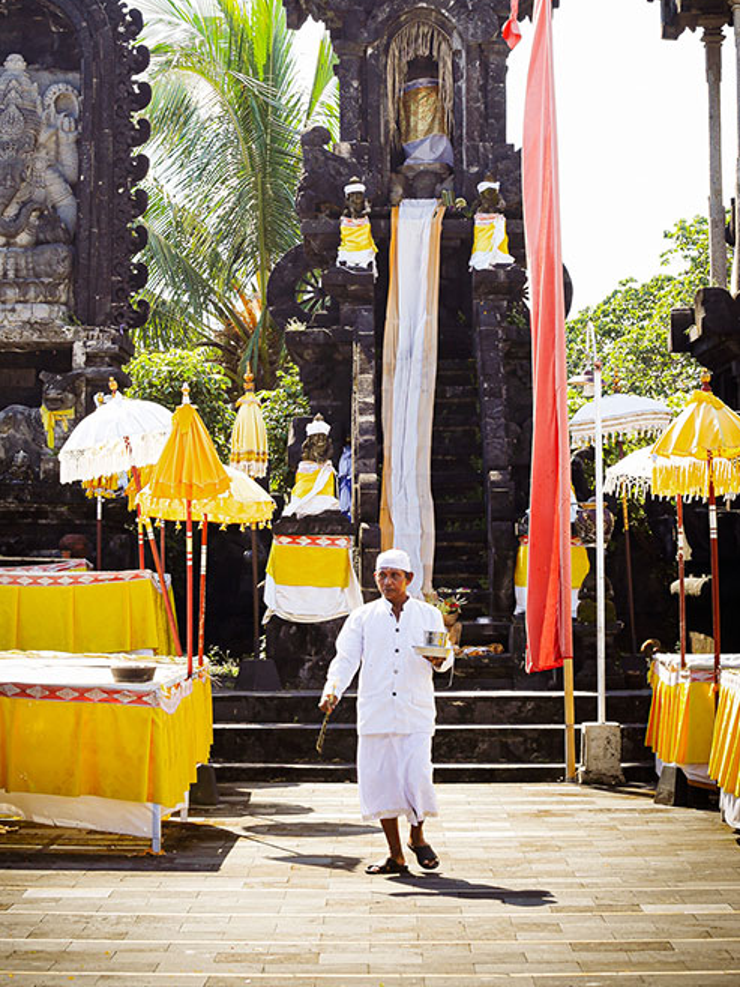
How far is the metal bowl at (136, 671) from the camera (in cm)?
1018.8
